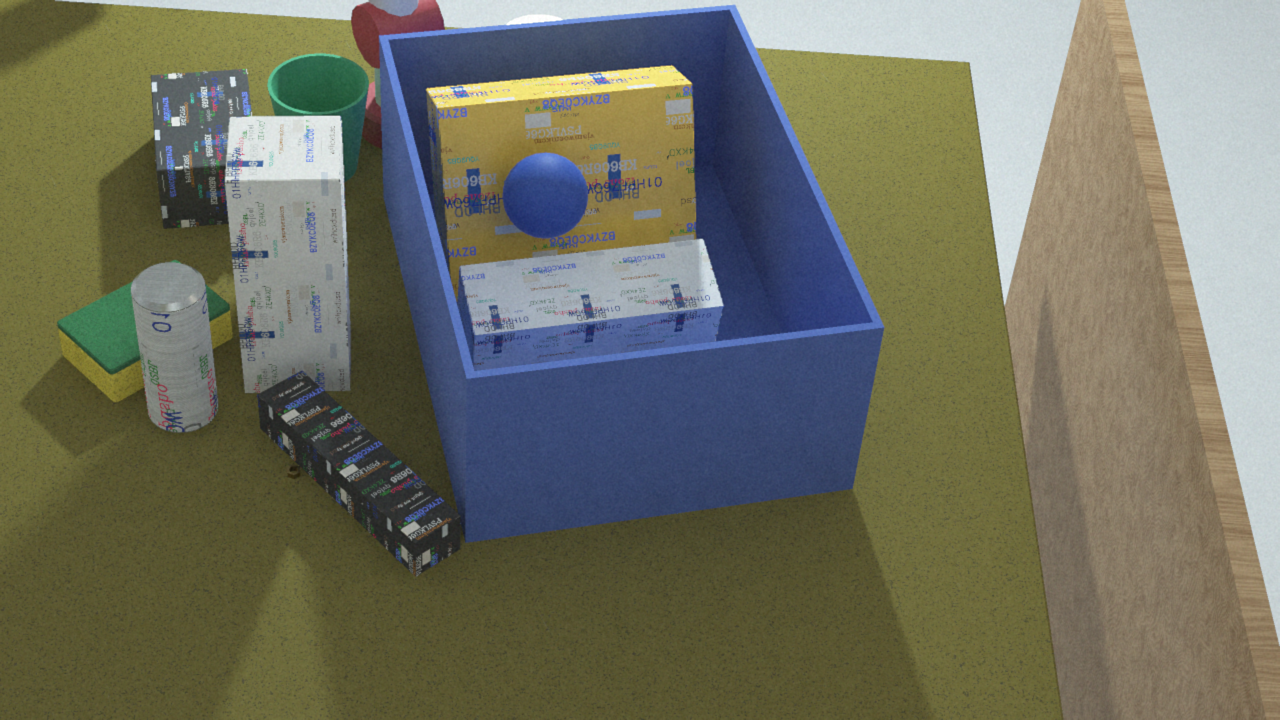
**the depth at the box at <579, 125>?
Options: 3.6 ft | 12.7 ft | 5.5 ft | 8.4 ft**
5.5 ft

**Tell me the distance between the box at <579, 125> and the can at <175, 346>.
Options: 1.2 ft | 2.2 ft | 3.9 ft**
1.2 ft

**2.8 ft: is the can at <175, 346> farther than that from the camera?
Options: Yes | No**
Yes

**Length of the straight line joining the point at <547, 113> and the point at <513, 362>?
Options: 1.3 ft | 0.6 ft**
0.6 ft

